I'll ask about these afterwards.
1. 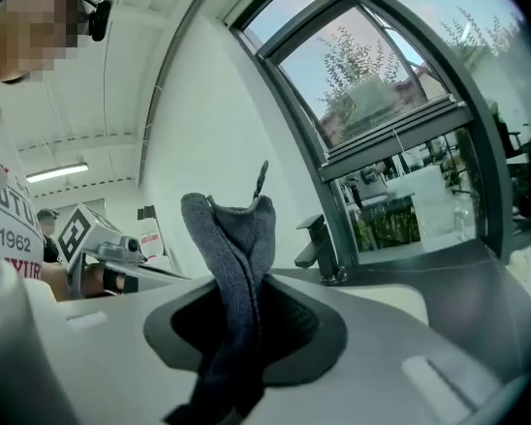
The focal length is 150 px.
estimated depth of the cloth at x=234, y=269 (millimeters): 90
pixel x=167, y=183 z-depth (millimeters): 1420
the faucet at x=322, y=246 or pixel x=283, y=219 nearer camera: faucet at x=322, y=246
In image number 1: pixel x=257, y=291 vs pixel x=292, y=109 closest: pixel x=257, y=291
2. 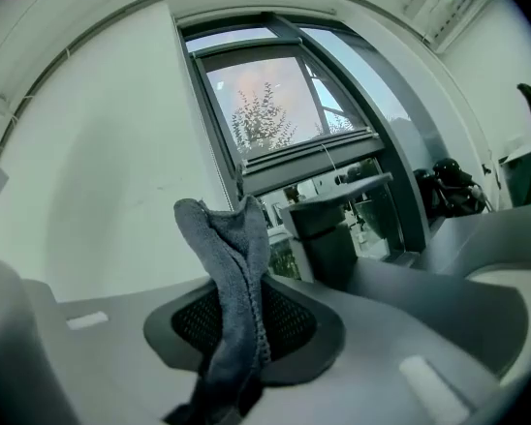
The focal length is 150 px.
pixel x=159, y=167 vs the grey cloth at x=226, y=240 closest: grey cloth at x=226, y=240
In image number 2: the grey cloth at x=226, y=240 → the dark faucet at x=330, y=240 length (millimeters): 73
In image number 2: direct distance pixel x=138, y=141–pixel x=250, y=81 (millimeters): 690
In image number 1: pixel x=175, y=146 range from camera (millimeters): 1088
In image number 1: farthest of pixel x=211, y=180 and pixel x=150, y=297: pixel x=211, y=180
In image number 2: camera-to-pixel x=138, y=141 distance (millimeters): 181
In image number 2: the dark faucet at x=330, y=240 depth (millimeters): 102
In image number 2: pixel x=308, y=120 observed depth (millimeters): 587
